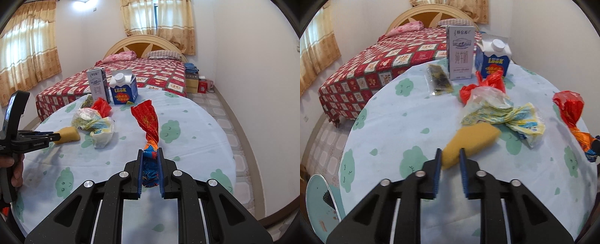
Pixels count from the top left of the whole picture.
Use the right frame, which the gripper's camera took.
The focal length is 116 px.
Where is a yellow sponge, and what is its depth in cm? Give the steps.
Position in the image: (472, 142)
Edges: (460, 128), (474, 154)
Size in pixels = sqrt((474 - 460)^2 + (154 - 128)^2) = 30 px
True size ≈ 3.5 cm
Distance = focal length * true size / size in pixels = 116 * 3.5 / 30 = 13.5 cm
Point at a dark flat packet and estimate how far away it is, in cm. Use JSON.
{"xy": [438, 80], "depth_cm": 23.4}
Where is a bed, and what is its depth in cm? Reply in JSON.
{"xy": [378, 64], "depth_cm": 43.1}
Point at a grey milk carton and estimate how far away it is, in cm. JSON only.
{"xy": [461, 52], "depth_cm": 21.2}
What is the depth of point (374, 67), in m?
0.428
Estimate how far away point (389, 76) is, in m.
0.459
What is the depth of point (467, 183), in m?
0.072
